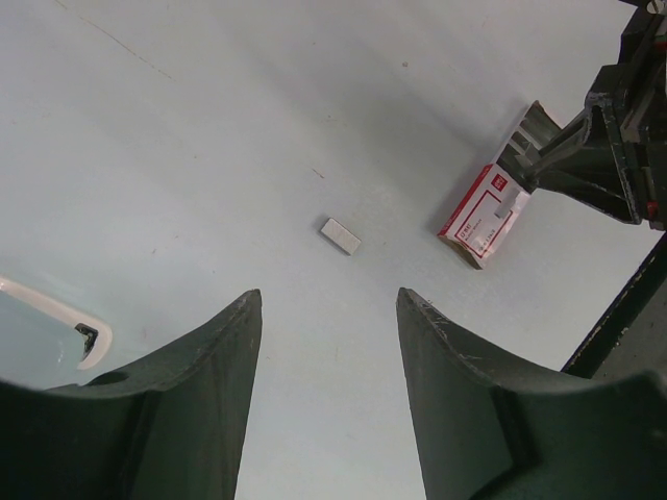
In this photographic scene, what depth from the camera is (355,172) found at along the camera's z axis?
0.286m

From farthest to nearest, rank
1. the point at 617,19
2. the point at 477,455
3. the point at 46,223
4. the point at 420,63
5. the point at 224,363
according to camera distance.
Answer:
the point at 617,19, the point at 420,63, the point at 46,223, the point at 224,363, the point at 477,455

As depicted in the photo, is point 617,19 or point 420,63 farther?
point 617,19

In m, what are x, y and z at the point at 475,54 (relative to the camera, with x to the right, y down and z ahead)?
(0.107, -0.154, 0.313)

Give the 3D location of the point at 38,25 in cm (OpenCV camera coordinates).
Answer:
(-17.8, -13.6, 24.1)

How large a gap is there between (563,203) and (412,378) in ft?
0.878

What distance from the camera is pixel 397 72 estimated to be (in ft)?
0.972

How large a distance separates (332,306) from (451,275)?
9.2 centimetres

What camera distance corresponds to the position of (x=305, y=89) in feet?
0.917

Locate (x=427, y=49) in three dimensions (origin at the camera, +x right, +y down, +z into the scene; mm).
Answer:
(68, -153, 303)

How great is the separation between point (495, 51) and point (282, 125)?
181 mm

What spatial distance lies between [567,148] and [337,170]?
0.146 metres

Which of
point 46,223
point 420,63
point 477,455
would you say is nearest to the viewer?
point 477,455

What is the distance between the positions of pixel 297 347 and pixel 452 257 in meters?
0.130

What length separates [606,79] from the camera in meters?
0.188

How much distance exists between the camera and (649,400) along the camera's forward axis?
3.5 cm

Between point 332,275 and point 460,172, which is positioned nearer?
point 332,275

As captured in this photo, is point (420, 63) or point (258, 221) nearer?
point (258, 221)

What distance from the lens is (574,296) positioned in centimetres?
32.2

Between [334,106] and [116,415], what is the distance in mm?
263

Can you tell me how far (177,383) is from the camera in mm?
71

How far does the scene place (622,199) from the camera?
24.4 cm

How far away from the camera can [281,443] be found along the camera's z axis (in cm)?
26.8
